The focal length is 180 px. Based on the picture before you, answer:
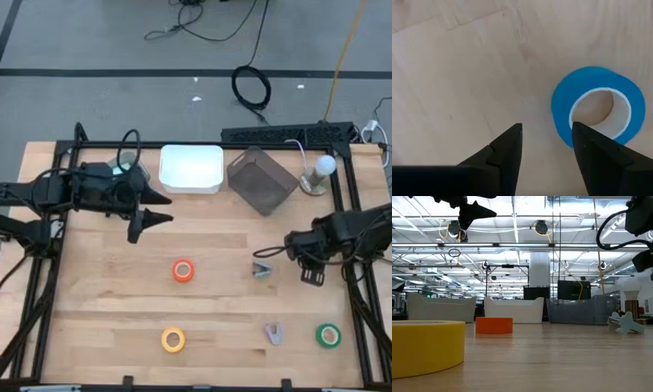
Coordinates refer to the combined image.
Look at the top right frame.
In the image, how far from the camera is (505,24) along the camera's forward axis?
0.412ft

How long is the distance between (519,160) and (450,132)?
0.090 meters

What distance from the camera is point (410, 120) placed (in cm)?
15.5

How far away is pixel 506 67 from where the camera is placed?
13.5cm

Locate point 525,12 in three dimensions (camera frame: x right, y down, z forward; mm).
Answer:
(2, -60, 122)

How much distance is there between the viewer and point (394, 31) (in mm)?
132

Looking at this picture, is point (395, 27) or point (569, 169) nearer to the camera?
point (395, 27)

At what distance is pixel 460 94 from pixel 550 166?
0.103 meters

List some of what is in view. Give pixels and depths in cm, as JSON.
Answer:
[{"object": "blue tape roll", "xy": [598, 106], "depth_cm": 14.0}]

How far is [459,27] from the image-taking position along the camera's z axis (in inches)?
5.06

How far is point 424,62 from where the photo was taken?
13.8 cm

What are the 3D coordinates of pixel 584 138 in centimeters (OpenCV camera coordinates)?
(3.0, 2.0, 8.4)

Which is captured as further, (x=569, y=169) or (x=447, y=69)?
(x=569, y=169)

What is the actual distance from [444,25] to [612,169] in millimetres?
136

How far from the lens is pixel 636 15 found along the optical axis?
0.118 m

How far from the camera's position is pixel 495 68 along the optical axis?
0.136 metres

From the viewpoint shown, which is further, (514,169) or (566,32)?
(566,32)

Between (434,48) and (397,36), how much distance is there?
1.10 inches
